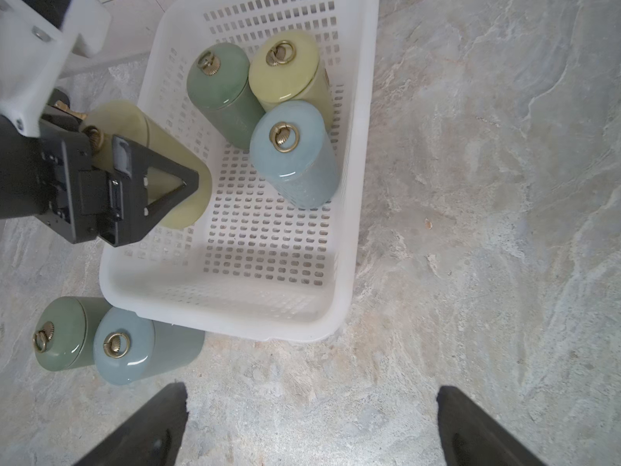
Measured point to point, the basket seen at (359, 169) and the bare table seen at (512, 242) are 18.2 cm apart.
As the crow flies, the spot at (174, 50) to the yellow canister seen at (130, 121) is 20.6 cm.
The camera sees the bare table seen at (512, 242) at a depth of 26.7 cm.
The estimated depth of the yellow canister seen at (130, 121) from the camera is 20.1 cm.
